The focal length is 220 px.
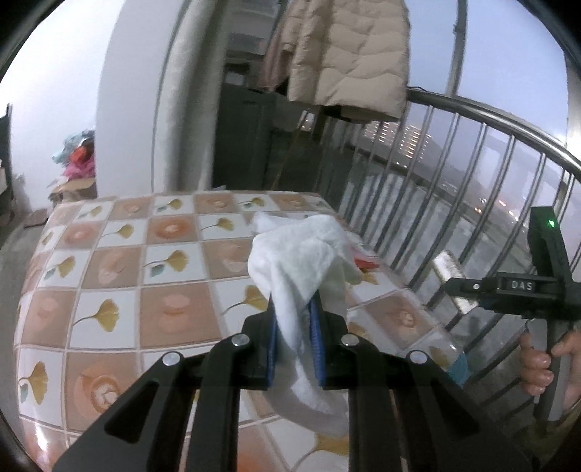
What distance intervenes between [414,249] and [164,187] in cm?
115.8

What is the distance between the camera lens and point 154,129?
26.05 inches

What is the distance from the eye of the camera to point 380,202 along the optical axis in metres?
1.15

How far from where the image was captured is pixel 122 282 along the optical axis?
8.95 inches

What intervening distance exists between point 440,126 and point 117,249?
3.781 feet

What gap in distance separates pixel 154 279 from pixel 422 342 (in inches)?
14.58

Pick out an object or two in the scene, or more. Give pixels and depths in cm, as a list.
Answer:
- tiled table (109, 276): 22.6 cm
- crumpled white tissue (301, 261): 11.8 cm

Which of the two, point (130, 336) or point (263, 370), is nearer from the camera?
point (263, 370)

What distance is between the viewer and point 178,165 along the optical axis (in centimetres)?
75.5

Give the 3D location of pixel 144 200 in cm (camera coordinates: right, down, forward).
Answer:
(-31.9, -9.6, 40.8)

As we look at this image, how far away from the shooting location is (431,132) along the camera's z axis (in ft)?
2.50

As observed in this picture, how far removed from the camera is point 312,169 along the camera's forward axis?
1.64 meters

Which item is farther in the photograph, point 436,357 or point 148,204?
point 148,204

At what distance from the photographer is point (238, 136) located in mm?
869

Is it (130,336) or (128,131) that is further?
(128,131)

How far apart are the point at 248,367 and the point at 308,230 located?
0.09m

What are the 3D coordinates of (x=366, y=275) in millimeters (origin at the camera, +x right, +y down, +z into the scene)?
(129, 53, 361)

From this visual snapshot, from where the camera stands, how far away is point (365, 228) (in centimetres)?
126.5
